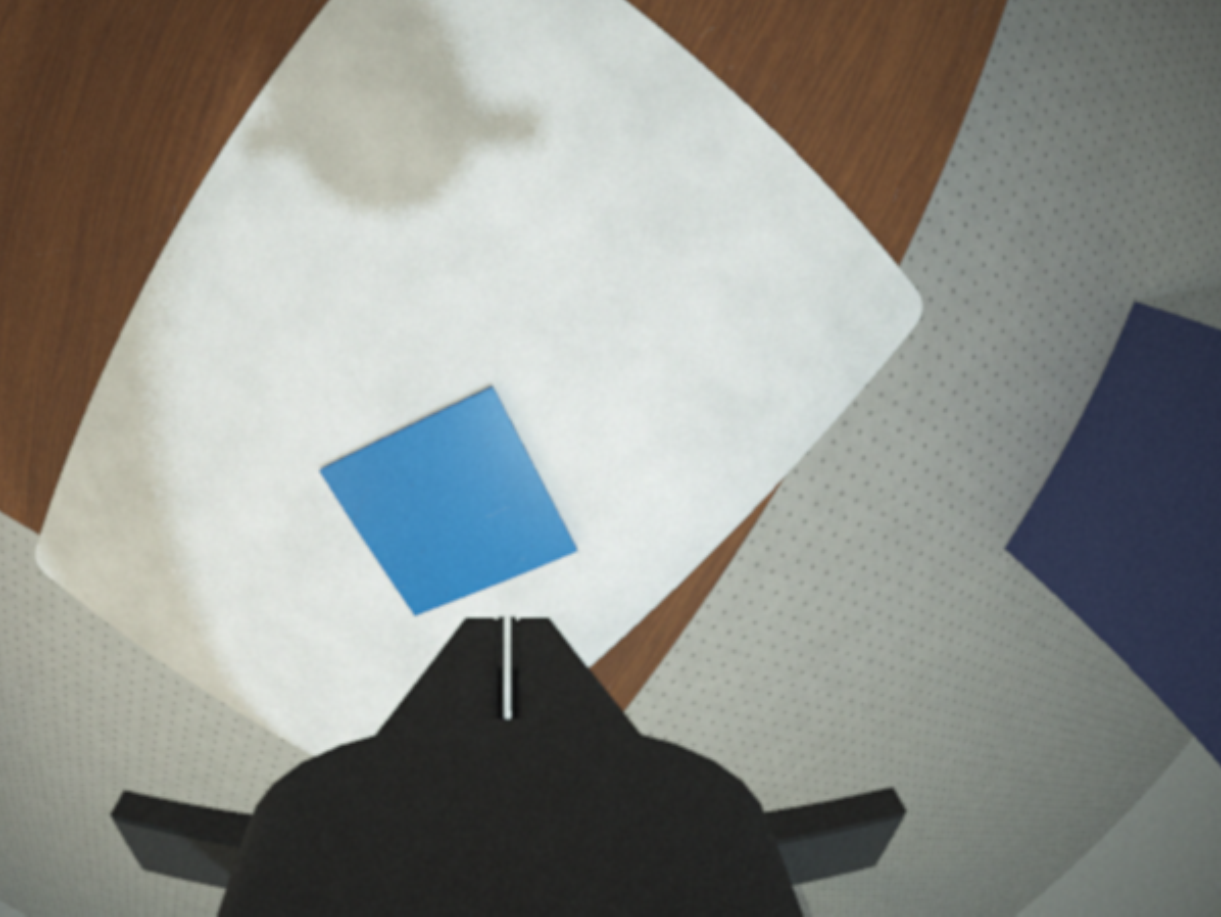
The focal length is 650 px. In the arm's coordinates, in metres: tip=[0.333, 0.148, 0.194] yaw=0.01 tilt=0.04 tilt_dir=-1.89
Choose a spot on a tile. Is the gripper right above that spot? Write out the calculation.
Tile: at (450, 503)
Where the gripper would land: (512, 359)
Error right in the picture ≈ -0.033 m
Error up in the picture ≈ -0.078 m
Picture right, in the arm's axes = (cos(yaw), sin(yaw)) = (cos(0.01), sin(0.01)) = (1.000, 0.010)
Picture up, in the arm's axes = (-sin(yaw), cos(yaw)) = (-0.010, 1.000)
Move = error right × picture right + error up × picture up = -0.033 × (1.000, 0.010) + (-0.078) × (-0.010, 1.000) = (-0.032, -0.078) m
Goal = tip + move = (0.333, 0.148) + (-0.032, -0.078) = (0.301, 0.070) m
Distance to move = √((-0.032)² + (-0.078)²) = 0.084 m
Lined up (within 0.02 m)? 0.084 ≥ 0.02, so no
